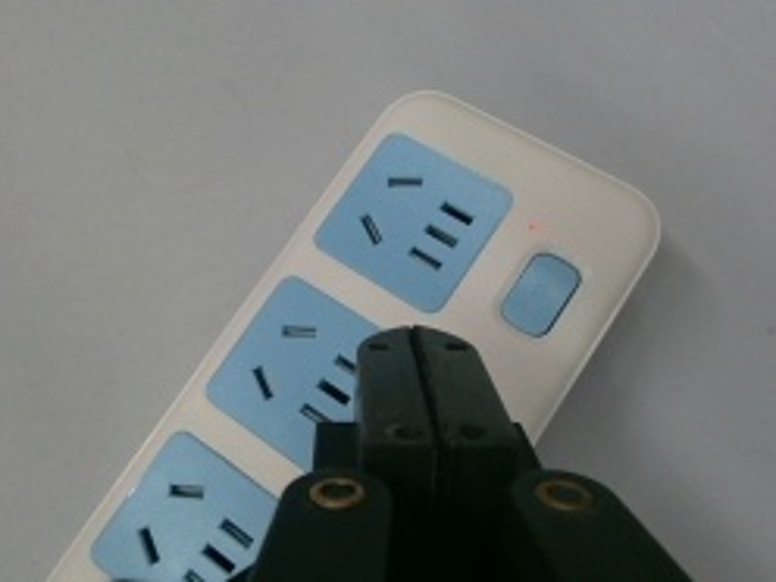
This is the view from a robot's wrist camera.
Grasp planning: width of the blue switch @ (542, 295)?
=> 1.1 cm
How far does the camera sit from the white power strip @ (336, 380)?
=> 14.6 cm
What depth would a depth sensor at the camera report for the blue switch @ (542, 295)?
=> 14.4 cm
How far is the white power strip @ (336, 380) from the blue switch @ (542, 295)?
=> 4.7 cm
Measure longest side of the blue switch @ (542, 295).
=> 1.8 cm
